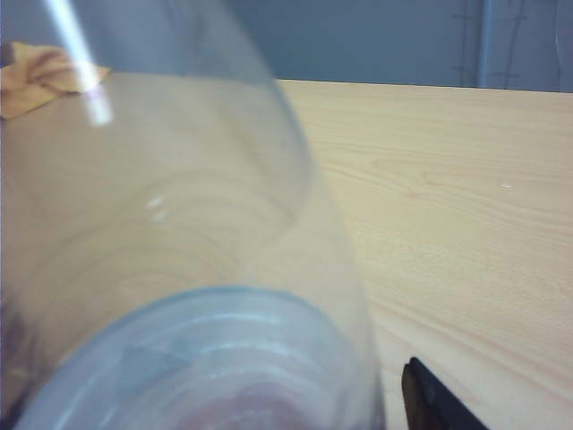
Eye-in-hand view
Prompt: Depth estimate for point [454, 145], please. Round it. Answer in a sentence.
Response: The z-distance from the camera to point [454, 145] is 0.38 m.

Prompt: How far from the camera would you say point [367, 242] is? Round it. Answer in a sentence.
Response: From where the picture was taken, point [367, 242] is about 0.29 m away.

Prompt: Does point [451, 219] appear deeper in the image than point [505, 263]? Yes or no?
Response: yes

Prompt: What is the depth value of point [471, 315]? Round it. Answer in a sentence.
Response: The range from the camera to point [471, 315] is 0.22 m.

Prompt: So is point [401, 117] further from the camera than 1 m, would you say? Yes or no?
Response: no

